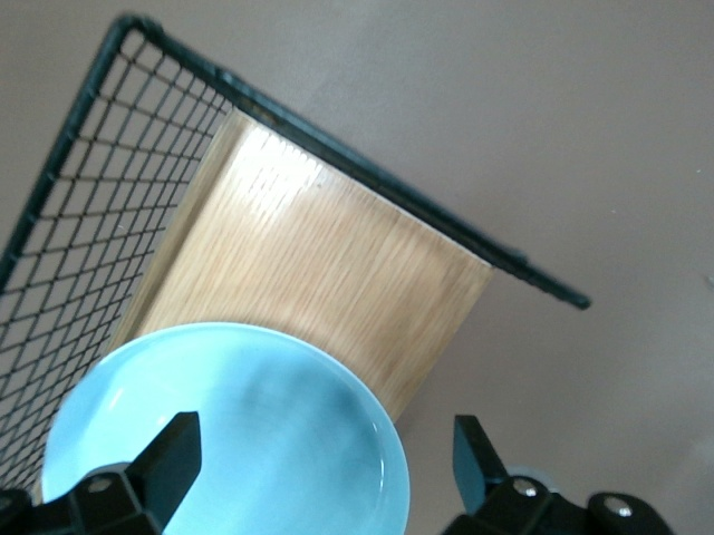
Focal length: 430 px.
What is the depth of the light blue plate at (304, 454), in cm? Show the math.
Physical size ≈ 17.1 cm
Edge pixels: (52, 429), (394, 429)
Size in the image = 394 - 52 = 342 px
Depth = focal length × physical size / size in the image = 430 × 17.1 / 342 = 21.5 cm
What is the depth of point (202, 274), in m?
0.218
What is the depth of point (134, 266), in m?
0.377
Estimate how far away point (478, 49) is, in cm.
35.0
